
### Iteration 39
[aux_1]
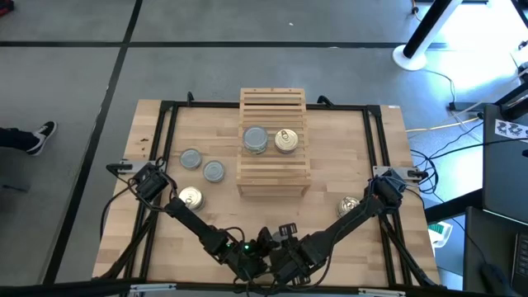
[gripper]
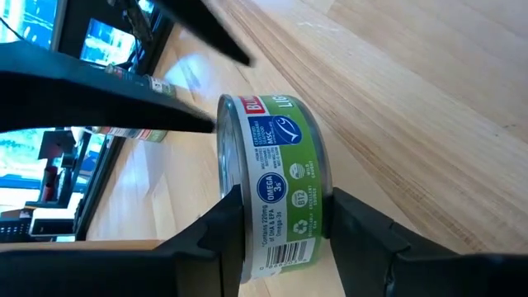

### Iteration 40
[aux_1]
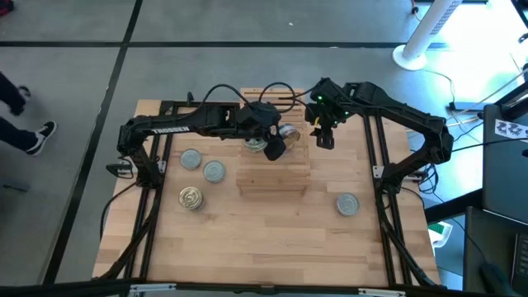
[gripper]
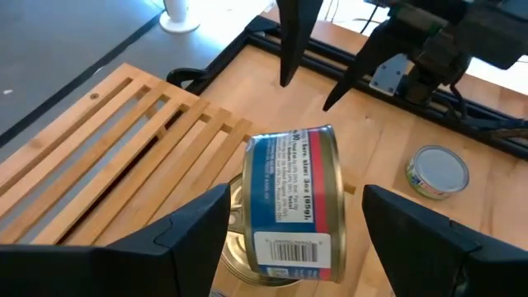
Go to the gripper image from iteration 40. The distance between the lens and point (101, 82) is 290mm.
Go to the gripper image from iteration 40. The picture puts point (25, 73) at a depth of 1392mm.
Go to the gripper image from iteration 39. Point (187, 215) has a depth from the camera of 257mm.
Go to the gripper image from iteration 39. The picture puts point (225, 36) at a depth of 93mm.
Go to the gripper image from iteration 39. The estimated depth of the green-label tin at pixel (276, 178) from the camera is 91mm.
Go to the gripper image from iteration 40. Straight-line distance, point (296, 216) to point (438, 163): 423mm.
